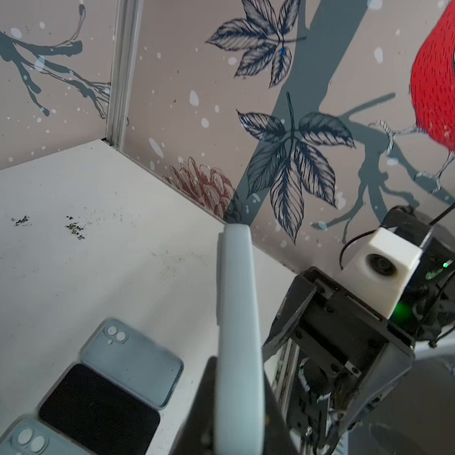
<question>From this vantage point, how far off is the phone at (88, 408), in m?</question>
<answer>roughly 0.346 metres</answer>
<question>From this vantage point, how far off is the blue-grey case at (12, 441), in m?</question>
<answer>roughly 0.303 metres</answer>
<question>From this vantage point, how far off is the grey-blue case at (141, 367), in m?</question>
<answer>roughly 0.410 metres</answer>
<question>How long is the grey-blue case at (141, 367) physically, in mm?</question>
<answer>roughly 152 millimetres</answer>
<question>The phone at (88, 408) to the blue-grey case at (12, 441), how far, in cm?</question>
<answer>roughly 7.9 centimetres</answer>
